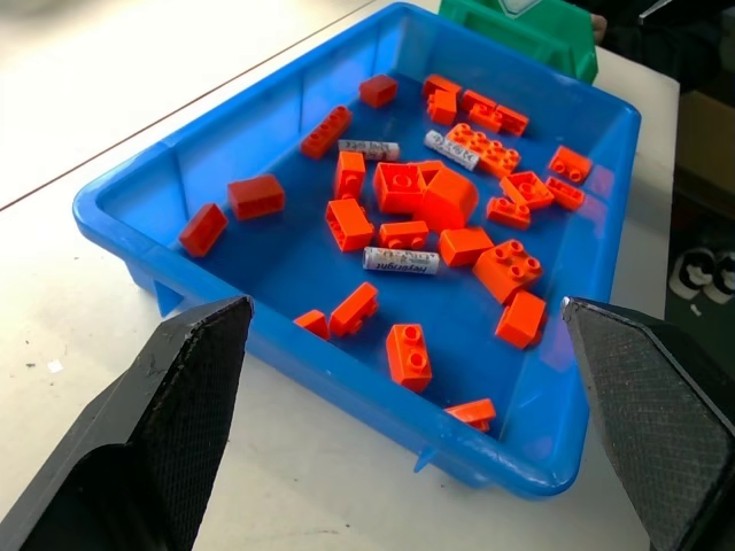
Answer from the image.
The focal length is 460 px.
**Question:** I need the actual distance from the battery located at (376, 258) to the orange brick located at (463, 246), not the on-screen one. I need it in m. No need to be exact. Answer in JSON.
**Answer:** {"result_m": 0.06}

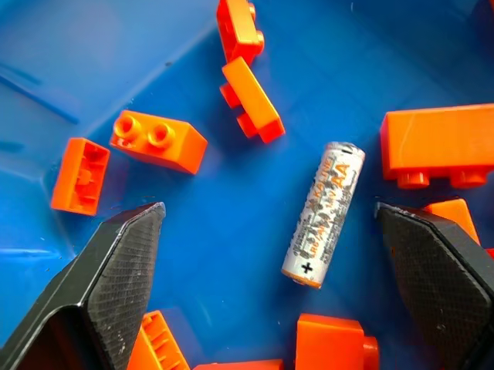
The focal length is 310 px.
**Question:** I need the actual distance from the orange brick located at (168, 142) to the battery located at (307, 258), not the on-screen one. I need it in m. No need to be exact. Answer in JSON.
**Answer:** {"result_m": 0.07}

